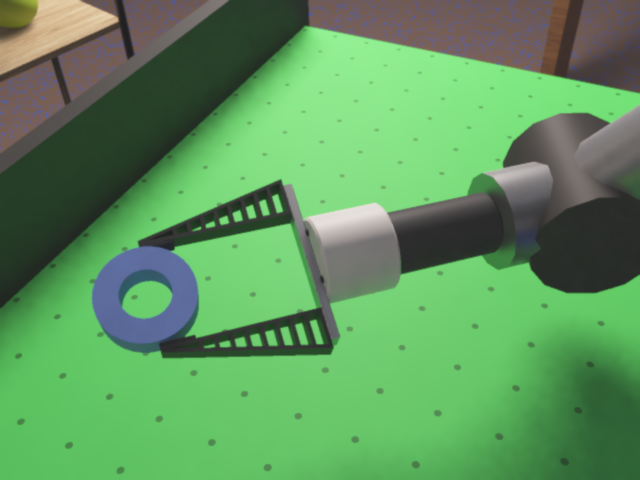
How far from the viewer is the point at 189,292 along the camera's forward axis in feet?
1.430

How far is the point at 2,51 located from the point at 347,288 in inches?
29.11

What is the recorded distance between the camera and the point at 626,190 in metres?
0.447

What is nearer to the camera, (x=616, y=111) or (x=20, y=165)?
(x=20, y=165)

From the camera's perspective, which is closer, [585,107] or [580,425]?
[580,425]

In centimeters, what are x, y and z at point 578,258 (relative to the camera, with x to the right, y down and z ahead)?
(17.4, 1.2, 48.0)

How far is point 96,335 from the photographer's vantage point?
0.574 m

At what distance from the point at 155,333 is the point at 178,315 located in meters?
0.017

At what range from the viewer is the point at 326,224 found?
1.470 ft

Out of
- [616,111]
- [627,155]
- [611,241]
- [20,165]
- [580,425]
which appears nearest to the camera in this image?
[627,155]

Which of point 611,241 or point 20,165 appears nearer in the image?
point 611,241

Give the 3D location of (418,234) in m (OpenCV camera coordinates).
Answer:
(0.064, -0.004, 0.459)

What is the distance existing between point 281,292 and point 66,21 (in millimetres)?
646

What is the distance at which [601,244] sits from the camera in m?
0.472

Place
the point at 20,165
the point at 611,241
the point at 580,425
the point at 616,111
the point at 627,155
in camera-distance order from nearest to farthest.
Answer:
the point at 627,155
the point at 611,241
the point at 580,425
the point at 20,165
the point at 616,111

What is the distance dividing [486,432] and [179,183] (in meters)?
0.389

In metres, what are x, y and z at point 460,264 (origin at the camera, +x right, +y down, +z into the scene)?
(0.123, 0.021, 0.623)

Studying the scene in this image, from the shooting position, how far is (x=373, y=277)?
0.449 m

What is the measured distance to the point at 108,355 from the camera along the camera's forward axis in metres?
0.559

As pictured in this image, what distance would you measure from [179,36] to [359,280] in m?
0.394

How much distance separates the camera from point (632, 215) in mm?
454

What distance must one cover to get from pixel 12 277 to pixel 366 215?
32.7cm

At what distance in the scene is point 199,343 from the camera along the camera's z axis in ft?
1.397
